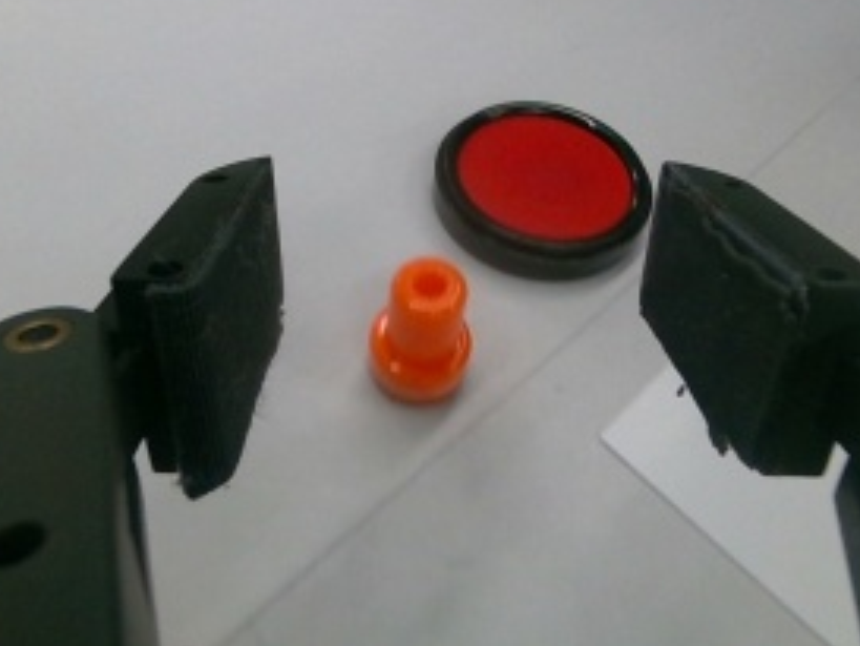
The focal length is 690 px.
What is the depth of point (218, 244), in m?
0.08
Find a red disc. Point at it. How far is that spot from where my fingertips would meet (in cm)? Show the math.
Where the fingertips would meet: at (449, 247), depth ~ 10.8 cm
Red disc: at (546, 178), depth ~ 21.4 cm
Forward = object depth - fingertip depth = 21.4 - 10.8 = 10.6 cm
Right of the fingertips ~ 3.5 cm
Down from the fingertips ~ -2.6 cm
Straight-line distance = sqrt(forward**2 + right**2 + down**2) = sqrt(10.6**2 + 3.5**2 + (-2.6)**2) = 11.5 cm
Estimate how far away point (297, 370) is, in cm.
17.8
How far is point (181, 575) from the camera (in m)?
0.15
